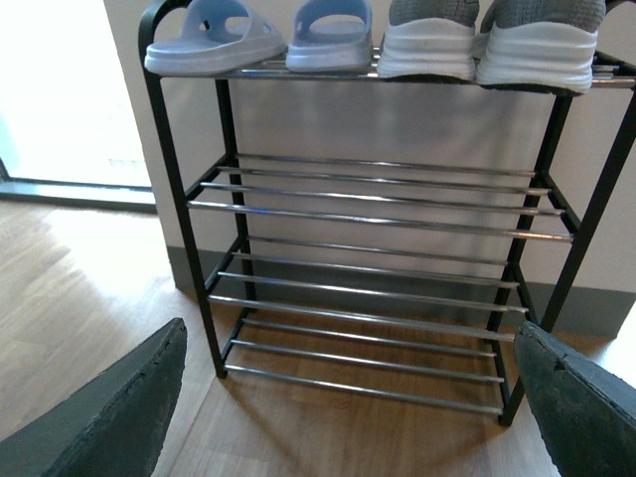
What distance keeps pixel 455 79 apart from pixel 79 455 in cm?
41.8

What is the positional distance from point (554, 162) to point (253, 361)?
0.659 m

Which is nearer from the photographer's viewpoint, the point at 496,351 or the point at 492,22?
the point at 492,22

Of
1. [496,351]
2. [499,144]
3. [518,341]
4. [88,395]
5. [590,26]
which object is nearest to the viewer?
[88,395]

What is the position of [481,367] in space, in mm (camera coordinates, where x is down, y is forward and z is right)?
(249, 789, 327)

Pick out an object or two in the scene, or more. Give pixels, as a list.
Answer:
- shoe rack (378, 220)

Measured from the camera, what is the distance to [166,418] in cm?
8.8

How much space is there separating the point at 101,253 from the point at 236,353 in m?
0.593

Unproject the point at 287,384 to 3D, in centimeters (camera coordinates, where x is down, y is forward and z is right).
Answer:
(27.6, 77.2, -6.0)

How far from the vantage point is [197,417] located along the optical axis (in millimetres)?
719

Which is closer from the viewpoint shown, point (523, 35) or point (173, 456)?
point (523, 35)

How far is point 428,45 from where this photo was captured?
0.381 m

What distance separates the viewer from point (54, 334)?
907mm

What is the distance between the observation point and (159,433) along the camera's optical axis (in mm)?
86

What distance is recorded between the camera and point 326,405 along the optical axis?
0.728 meters

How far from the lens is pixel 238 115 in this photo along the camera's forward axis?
2.251ft

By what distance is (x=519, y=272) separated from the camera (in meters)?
0.673

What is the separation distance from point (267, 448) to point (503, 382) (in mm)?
439
